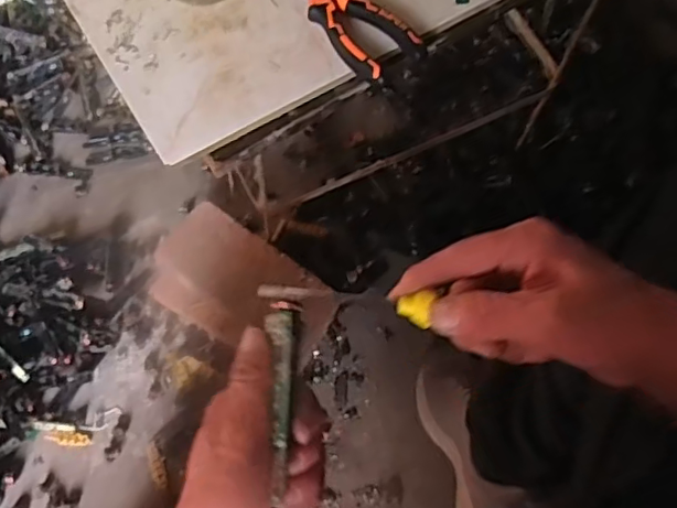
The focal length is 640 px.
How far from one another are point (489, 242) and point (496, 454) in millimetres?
360

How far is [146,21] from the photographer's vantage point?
47.1cm

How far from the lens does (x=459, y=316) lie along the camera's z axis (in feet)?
1.051

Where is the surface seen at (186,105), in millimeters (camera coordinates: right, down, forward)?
(-108, -106, 444)

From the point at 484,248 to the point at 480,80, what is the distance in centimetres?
68.0

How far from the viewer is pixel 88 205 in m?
0.901

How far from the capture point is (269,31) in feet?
1.561

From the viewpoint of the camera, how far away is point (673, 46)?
3.243 ft

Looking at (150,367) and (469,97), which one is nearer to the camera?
(150,367)

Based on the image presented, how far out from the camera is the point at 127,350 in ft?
2.666

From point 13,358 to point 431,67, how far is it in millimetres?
688

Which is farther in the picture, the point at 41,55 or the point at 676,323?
the point at 41,55

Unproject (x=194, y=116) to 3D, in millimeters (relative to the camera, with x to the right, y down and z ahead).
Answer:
(-101, -97, 441)

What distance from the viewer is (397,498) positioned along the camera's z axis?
2.455ft

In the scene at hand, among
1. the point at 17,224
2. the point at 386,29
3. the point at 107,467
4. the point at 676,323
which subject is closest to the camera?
the point at 676,323

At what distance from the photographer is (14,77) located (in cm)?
93.5

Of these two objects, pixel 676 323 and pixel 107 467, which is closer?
pixel 676 323

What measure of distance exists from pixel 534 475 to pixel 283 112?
0.393 metres

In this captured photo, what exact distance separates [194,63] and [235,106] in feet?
0.156

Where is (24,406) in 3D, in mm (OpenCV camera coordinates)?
(-380, 184, 752)

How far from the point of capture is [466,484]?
2.202 feet

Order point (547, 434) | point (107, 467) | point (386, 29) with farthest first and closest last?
point (107, 467) > point (547, 434) > point (386, 29)

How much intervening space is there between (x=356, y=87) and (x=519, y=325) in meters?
0.240
